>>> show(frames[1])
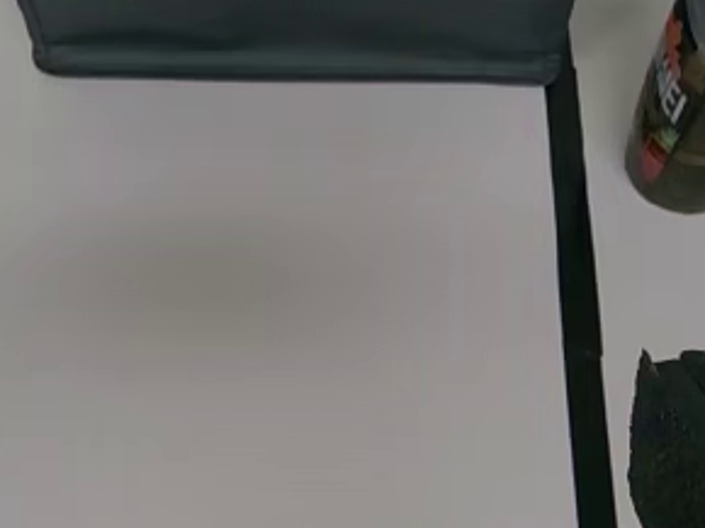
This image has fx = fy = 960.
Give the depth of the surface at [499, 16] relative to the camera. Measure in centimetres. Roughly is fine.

51

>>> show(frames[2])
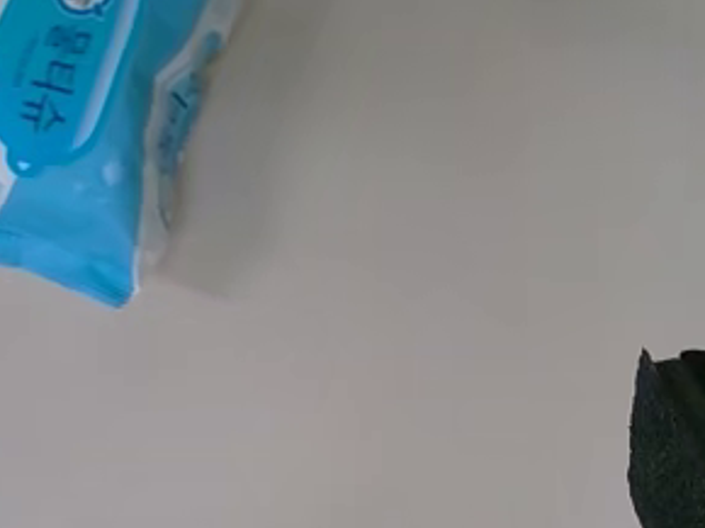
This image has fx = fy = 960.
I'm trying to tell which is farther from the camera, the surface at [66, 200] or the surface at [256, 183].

surface at [256, 183]

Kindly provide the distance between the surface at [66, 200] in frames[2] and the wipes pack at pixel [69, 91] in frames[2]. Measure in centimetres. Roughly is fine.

3

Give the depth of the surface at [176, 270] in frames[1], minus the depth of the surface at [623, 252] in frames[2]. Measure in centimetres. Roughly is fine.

12

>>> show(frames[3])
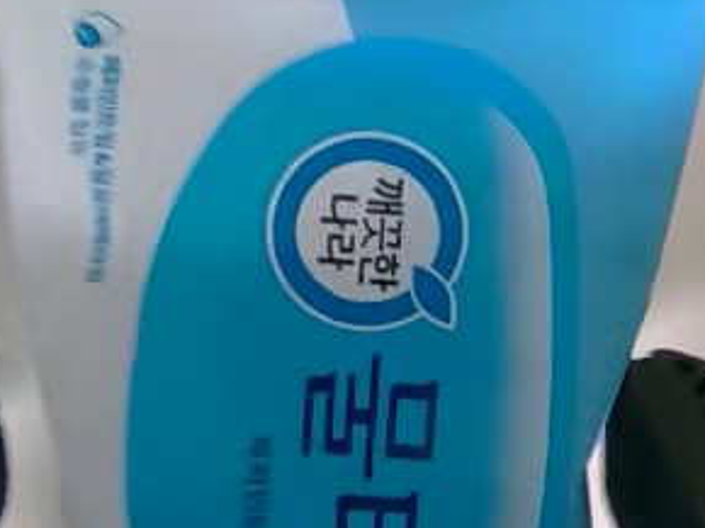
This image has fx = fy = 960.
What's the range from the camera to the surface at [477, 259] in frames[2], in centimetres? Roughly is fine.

37

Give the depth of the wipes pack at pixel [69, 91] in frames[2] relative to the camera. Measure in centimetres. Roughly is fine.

31

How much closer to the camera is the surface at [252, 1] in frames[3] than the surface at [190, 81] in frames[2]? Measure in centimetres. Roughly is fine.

25

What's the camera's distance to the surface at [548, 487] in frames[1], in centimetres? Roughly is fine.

44

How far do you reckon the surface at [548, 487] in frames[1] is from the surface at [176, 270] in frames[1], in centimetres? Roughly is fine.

21

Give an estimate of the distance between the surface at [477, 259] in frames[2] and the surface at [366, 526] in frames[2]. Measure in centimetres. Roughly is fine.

11

